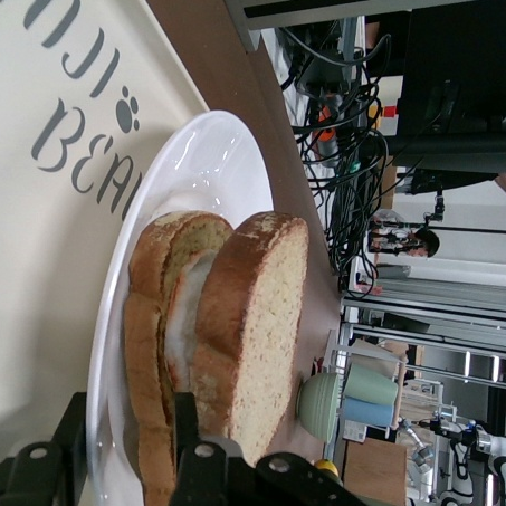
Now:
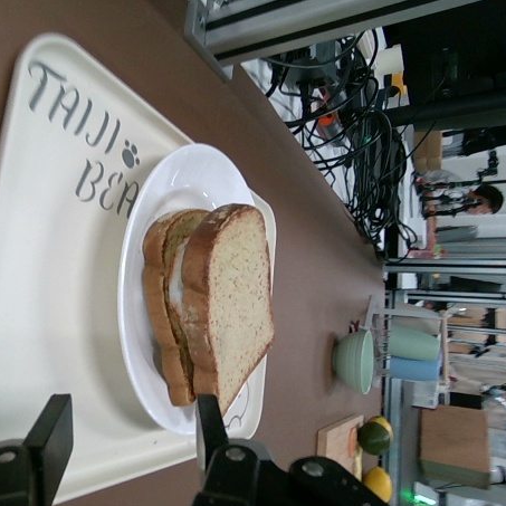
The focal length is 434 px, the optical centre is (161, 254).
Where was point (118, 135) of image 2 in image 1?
[115, 75]
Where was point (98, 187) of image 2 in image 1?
[73, 151]
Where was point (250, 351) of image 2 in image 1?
[266, 431]
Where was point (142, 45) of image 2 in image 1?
out of view
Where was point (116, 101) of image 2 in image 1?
[118, 15]
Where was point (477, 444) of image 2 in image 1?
[395, 477]
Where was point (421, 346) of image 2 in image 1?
[379, 390]
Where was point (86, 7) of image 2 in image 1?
out of view
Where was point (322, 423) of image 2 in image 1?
hidden
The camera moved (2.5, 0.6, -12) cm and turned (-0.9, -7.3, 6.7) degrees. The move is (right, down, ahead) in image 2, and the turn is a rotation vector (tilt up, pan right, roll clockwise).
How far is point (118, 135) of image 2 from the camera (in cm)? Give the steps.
In image 1: (115, 75)
Lens distortion: small
With the camera's turn undone = (115, 75) rotated by (0.9, 7.3, -6.7) degrees = (149, 72)
Parallax in y = 72 - 135 = -63 px
Pixels from centre = 72 - 254 = -182 px
Depth = (focal length * move down - pixels from centre * move ahead) / parallax = (434 * 0.6 - (-182) * (-12)) / (-63) = (260.4 - 2184) / (-63) = -1923.6 / (-63) = 30.5 cm
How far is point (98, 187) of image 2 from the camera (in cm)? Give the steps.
In image 1: (73, 151)
Lens distortion: small
With the camera's turn undone = (73, 151) rotated by (0.9, 7.3, -6.7) degrees = (118, 153)
Parallax in y = 153 - 187 = -34 px
Pixels from centre = 153 - 254 = -101 px
Depth = (focal length * move down - pixels from centre * move ahead) / parallax = (434 * 0.6 - (-101) * (-12)) / (-34) = (260.4 - 1212) / (-34) = -951.6 / (-34) = 28.0 cm
